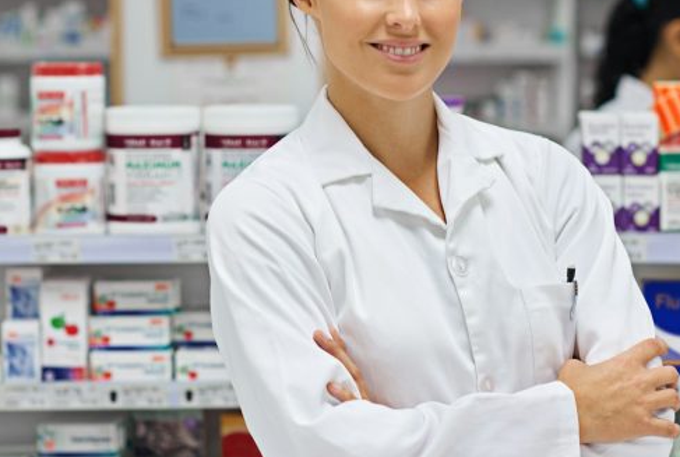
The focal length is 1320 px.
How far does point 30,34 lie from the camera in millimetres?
6808

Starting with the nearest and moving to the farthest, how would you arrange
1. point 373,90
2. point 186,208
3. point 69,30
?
point 373,90 < point 186,208 < point 69,30

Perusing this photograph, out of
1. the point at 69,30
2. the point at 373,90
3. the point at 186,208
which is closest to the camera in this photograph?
the point at 373,90

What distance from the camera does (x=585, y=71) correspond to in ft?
23.1

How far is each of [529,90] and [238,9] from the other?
5.98 feet

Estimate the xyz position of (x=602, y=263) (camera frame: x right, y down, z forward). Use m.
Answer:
(0.37, 0.05, 1.89)

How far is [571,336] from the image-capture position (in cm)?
185

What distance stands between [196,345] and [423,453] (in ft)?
3.92

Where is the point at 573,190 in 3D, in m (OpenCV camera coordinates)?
(0.34, -0.05, 1.92)

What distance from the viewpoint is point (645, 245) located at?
8.70 feet

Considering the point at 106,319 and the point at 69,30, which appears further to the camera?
the point at 69,30

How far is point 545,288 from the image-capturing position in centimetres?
180

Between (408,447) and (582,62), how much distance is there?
563 cm

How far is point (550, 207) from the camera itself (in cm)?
191

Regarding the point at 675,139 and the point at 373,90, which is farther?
the point at 675,139

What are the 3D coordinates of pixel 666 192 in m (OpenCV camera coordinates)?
(0.66, -0.07, 2.68)

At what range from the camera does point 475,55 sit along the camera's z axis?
22.0 feet

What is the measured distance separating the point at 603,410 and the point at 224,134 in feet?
3.84

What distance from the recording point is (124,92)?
5861 millimetres

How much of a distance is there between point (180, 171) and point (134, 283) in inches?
11.0

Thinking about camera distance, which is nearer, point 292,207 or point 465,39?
point 292,207

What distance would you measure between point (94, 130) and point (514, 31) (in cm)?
453

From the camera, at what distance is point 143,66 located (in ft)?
19.2
